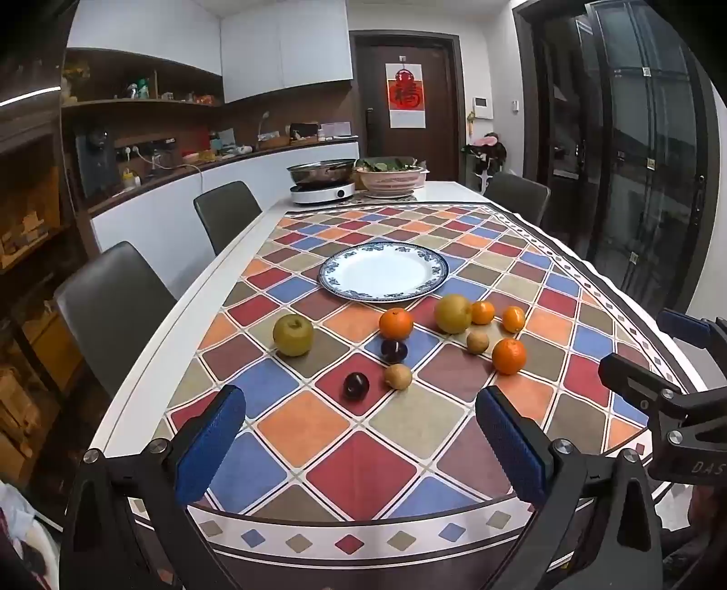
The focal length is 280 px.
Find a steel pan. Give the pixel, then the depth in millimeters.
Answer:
(323, 184), 927 millimeters

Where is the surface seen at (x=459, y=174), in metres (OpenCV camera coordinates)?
(0.906, -1.227, 2.233)

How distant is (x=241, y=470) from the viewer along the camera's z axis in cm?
20.0

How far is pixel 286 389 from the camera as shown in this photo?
0.919ft

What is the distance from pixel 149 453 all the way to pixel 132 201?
3.832 feet

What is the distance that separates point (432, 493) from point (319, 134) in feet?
7.806

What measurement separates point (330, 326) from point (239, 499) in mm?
239

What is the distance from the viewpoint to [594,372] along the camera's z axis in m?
0.243

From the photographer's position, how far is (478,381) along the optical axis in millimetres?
266

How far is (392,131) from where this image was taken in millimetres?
2149

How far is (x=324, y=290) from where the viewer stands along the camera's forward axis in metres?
0.444

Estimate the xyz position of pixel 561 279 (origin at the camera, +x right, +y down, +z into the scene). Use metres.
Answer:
(0.380, -0.055, 0.426)

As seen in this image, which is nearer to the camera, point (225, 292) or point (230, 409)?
point (230, 409)

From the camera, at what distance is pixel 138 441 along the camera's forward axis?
0.210 m

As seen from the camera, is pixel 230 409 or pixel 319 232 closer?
pixel 230 409

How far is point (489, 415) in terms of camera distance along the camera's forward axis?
0.310ft

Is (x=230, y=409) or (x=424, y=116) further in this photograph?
(x=424, y=116)

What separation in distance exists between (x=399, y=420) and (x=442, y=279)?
24.4 cm

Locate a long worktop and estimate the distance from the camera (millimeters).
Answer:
(218,291), 476 millimeters
